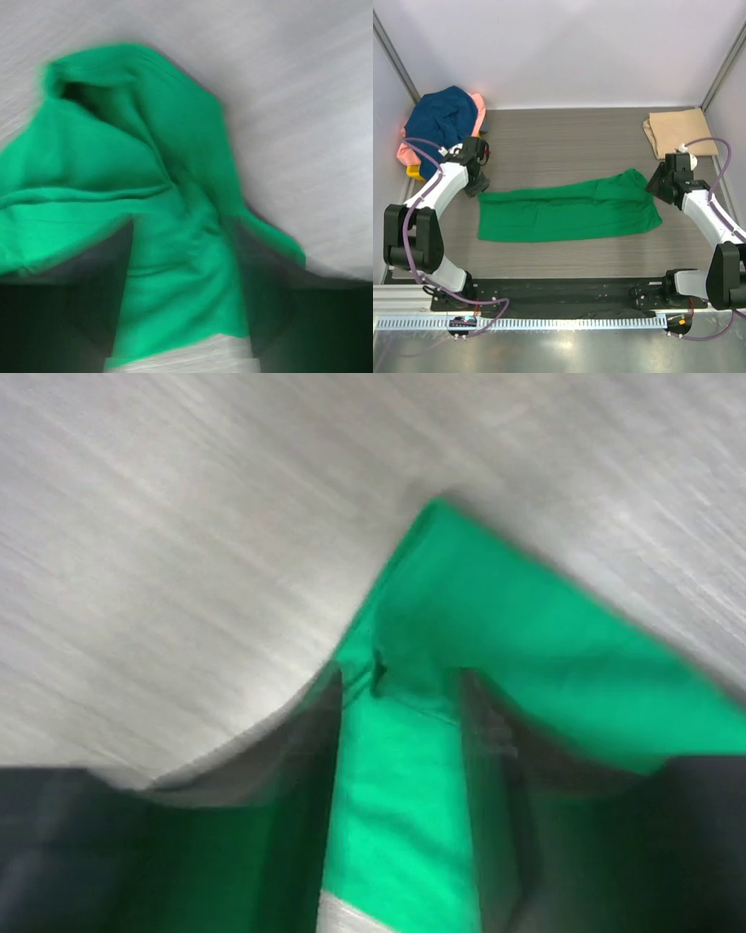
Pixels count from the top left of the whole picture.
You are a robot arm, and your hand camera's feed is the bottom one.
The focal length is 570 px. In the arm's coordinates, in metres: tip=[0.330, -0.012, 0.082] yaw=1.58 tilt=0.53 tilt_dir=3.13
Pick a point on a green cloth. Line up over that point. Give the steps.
Green cloth: pixel (401, 796)
Going straight down, the gripper lands at: (403, 598)
Offset right in the image ≈ -0.001 m
Offset up in the image ≈ -0.093 m
Image right, in the arm's axes = (cos(yaw), sin(yaw)) = (cos(1.58), sin(1.58)) = (-0.009, 1.000)
Image up, in the arm's axes = (-sin(yaw), cos(yaw)) = (-1.000, -0.009)
Move = offset right * image right + offset up * image up = -0.001 * (-0.009, 1.000) + (-0.093) * (-1.000, -0.009) = (0.093, 0.000) m
Target = tip + move = (0.330, -0.012) + (0.093, 0.000) = (0.423, -0.012) m
Length of the move = sqrt(0.093^2 + 0.000^2) = 0.093 m
Already lined up (within 0.02 m)? 0.093 >= 0.02, so no
